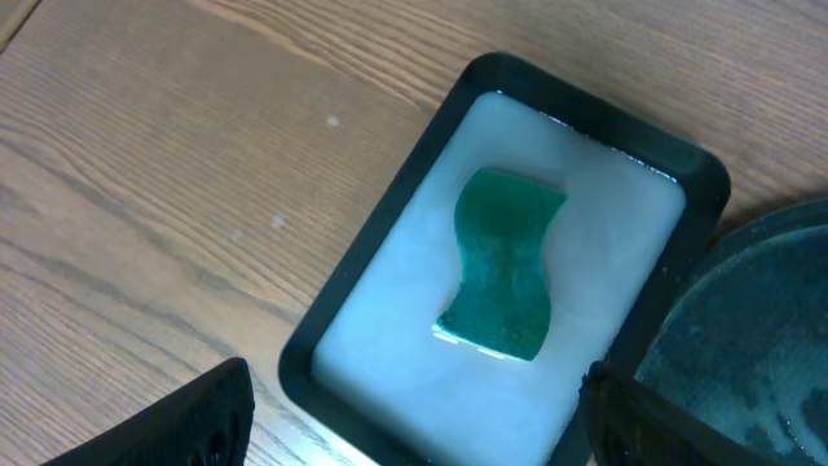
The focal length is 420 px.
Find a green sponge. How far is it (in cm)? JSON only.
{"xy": [496, 316], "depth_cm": 26.2}
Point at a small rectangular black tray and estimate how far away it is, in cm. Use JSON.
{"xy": [498, 71], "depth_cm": 29.8}
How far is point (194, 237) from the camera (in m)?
0.326
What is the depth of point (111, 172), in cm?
34.5
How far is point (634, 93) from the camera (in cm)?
31.6
